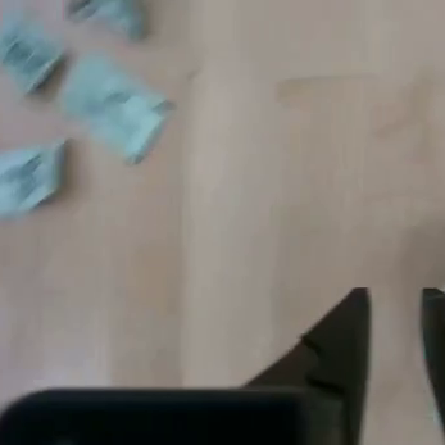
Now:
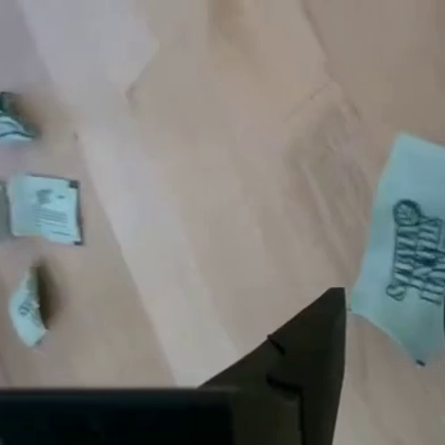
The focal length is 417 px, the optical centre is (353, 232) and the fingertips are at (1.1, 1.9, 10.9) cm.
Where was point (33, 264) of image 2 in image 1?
[66, 142]
